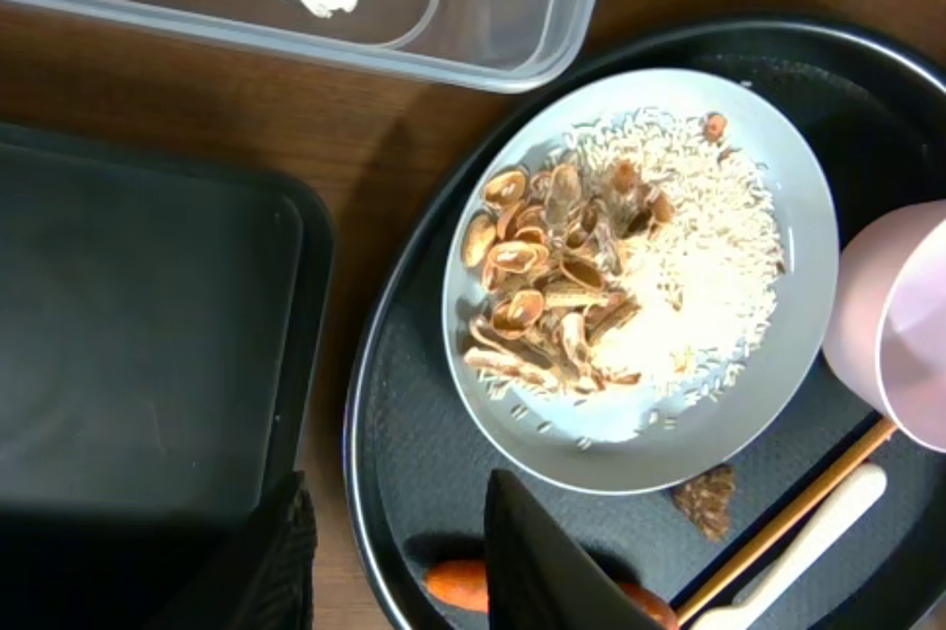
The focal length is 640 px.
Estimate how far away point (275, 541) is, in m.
0.071
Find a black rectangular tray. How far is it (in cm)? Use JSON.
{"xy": [55, 289], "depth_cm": 24.9}
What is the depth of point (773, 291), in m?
0.296
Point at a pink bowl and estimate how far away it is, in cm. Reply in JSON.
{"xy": [925, 340], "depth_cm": 31.5}
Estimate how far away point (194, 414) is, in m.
0.267
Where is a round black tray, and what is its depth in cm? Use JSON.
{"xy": [907, 143], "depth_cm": 30.1}
